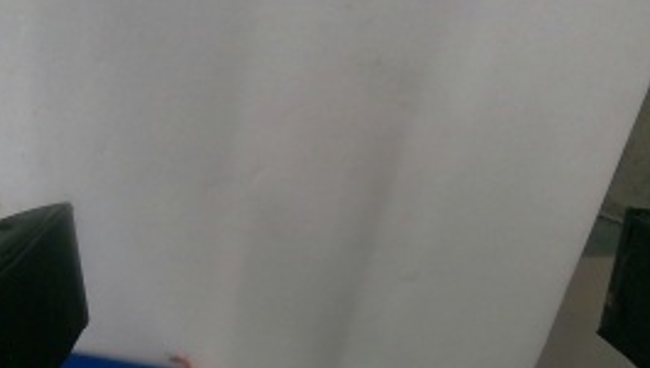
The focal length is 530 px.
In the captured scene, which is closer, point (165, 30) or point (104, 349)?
point (165, 30)

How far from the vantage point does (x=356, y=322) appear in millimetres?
213

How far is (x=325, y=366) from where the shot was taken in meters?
0.22

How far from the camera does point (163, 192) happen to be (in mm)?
193

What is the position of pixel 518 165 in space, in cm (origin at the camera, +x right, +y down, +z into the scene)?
(6.8, -0.6, 19.2)

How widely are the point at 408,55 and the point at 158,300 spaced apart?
0.13m

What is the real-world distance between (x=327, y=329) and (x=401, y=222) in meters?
0.06

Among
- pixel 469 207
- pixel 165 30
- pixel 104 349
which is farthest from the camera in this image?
pixel 104 349

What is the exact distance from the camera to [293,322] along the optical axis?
0.699ft

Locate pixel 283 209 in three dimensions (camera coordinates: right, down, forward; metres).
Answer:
(-0.016, 0.010, 0.196)

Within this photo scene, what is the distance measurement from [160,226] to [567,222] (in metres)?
0.15

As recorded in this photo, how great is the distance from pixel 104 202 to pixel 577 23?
173 mm

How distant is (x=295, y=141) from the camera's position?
0.19 m

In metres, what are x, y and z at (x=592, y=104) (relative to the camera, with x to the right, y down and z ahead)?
(0.089, -0.026, 0.185)

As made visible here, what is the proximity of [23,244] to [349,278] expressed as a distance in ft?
0.48

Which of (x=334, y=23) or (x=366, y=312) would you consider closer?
(x=334, y=23)

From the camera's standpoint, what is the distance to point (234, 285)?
0.21 metres

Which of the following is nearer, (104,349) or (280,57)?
(280,57)

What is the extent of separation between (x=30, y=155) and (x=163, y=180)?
49 mm

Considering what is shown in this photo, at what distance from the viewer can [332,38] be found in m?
0.17

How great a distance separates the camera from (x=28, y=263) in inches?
2.79

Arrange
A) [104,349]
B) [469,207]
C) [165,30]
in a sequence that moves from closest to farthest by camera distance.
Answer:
[165,30] < [469,207] < [104,349]

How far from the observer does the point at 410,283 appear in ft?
0.68
